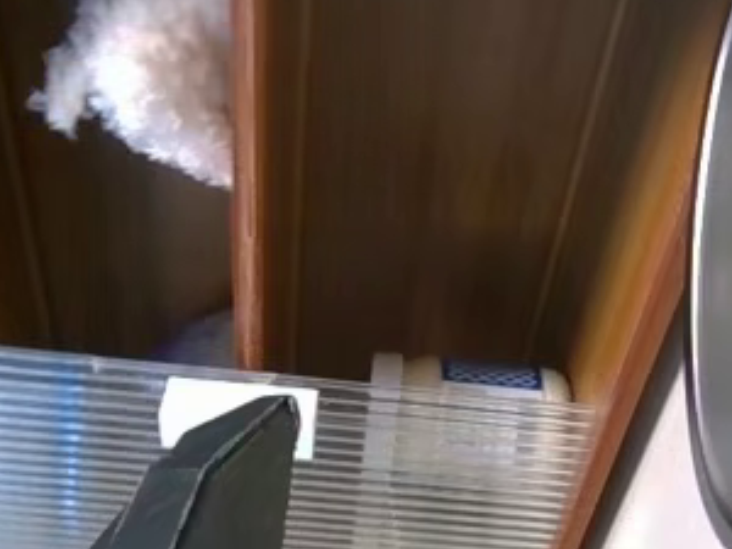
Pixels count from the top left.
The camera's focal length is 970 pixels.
**Compared with pixel (223, 486), is pixel (711, 101) farther from the camera?**
yes

**Of pixel (594, 420) and pixel (725, 137), which lies nearer to the camera? Answer in a sentence.**
Looking at pixel (594, 420) and pixel (725, 137), what sits nearer the lens is pixel (725, 137).

**Find the depth of pixel (203, 71). Answer in a sentence.**
From the look of it, pixel (203, 71) is 34.2 centimetres from the camera.

**Where along the depth axis is pixel (408, 518), counting from the camera? Answer in a sentence.**
The camera sees pixel (408, 518) at a depth of 46.0 centimetres.

**Say the depth of pixel (606, 486). Answer in a sentence.**
The distance between the camera and pixel (606, 486) comes out to 43.7 centimetres.

**I need the actual distance from pixel (203, 71) to pixel (223, 486), not the on-screen one. Answer in a sentence.**
The actual distance between pixel (203, 71) and pixel (223, 486) is close to 27.3 centimetres.

